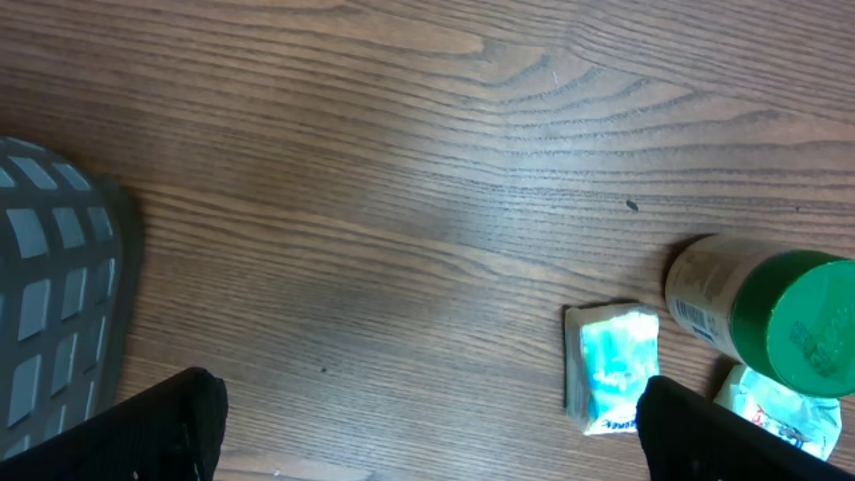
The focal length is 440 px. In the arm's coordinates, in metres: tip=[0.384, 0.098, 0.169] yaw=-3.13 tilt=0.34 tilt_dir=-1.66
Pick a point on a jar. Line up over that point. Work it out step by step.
Jar: at (758, 294)
Going straight down, the gripper lands at: (417, 262)
Gap right in the picture ≈ 0.158 m
Gap up in the picture ≈ -0.003 m
Picture right, in the arm's axes = (cos(yaw), sin(yaw)) = (cos(-3.13), sin(-3.13)) = (-1.000, -0.012)
Picture up, in the arm's axes = (-sin(yaw), cos(yaw)) = (0.012, -1.000)
Move = gap right × picture right + gap up × picture up = 0.158 × (-1.000, -0.012) + (-0.003) × (0.012, -1.000) = (-0.158, 0.001) m
Target = tip + move = (0.384, 0.098) + (-0.158, 0.001) = (0.226, 0.099) m
Length of the move = √((-0.158)² + 0.001²) = 0.158 m
Lined up to begin with (within 0.02 m)? 0.158 ≥ 0.02, so no
